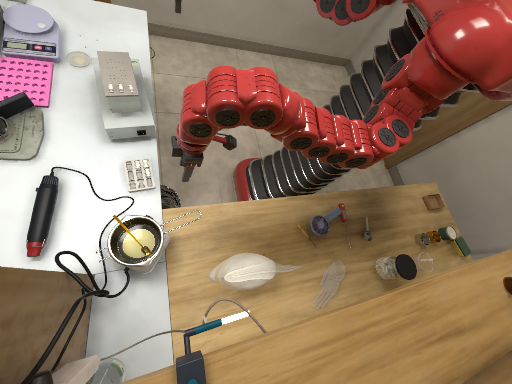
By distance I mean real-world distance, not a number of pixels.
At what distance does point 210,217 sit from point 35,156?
591 mm

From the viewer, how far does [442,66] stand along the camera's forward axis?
470 millimetres

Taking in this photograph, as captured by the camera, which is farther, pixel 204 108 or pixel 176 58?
pixel 176 58

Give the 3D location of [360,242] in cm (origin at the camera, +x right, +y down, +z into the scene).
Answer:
(47.9, 23.1, 102.7)

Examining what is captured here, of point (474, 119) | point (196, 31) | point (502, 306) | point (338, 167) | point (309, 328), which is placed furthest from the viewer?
point (196, 31)

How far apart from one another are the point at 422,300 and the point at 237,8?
2.42 metres

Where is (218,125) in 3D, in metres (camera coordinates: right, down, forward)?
(-0.063, -0.112, 0.377)

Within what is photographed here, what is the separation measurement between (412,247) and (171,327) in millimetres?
1135

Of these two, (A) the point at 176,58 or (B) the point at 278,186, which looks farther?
(A) the point at 176,58

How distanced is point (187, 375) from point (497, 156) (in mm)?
2318

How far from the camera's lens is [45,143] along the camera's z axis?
0.75m

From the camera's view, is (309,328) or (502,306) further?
(502,306)

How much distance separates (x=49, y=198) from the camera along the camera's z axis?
2.181 ft

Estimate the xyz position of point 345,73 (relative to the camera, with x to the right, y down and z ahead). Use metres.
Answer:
(1.116, -1.478, 2.795)

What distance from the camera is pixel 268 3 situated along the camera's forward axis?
6.474ft

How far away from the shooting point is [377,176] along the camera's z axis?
232.2cm

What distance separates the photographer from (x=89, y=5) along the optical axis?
39.51 inches

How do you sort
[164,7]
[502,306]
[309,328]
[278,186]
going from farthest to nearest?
[164,7]
[278,186]
[502,306]
[309,328]

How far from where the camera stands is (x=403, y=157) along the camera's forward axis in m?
2.22

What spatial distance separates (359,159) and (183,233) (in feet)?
1.99

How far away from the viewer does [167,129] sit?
1738mm

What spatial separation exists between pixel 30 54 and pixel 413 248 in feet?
5.93

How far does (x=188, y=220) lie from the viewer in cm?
81.3
